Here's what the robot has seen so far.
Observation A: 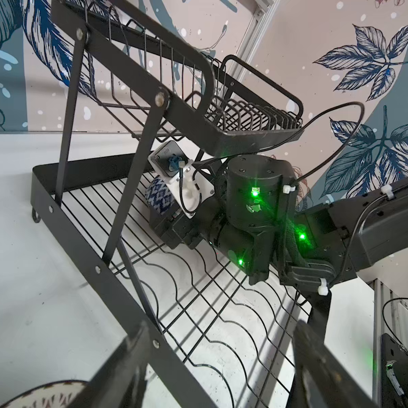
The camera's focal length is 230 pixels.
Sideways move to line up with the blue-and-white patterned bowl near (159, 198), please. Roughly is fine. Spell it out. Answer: Ten centimetres to the left.
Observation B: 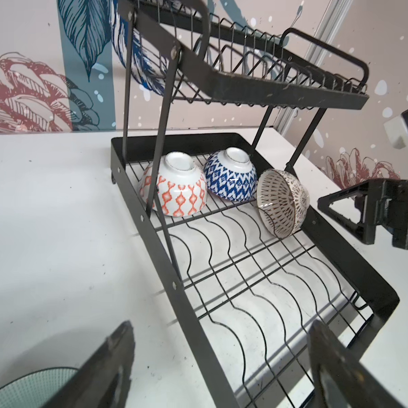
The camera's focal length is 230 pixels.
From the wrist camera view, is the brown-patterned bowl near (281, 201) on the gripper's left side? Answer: No.
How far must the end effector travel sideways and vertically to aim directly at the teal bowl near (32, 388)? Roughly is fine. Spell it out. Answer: Thirteen centimetres to the left, ten centimetres down.
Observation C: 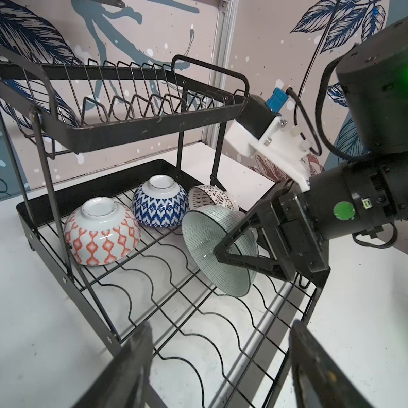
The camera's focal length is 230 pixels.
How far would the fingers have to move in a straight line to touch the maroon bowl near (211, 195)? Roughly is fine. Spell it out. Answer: Twenty-eight centimetres.
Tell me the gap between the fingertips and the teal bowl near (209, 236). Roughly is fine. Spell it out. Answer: Twenty centimetres.
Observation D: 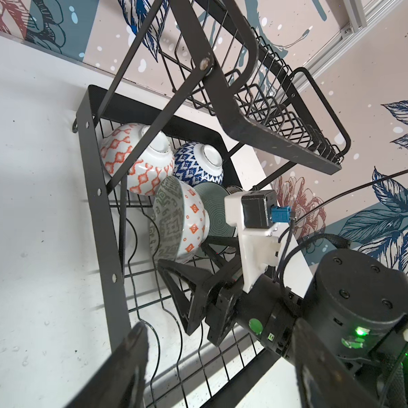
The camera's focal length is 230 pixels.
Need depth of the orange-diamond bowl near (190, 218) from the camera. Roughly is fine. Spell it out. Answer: Twenty-nine centimetres.
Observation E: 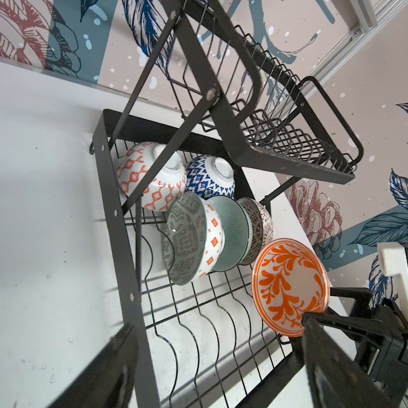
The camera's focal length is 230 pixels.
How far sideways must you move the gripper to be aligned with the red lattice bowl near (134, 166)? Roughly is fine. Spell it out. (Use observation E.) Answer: Twelve centimetres to the left.
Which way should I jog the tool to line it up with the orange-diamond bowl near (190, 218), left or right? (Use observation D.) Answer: Left.
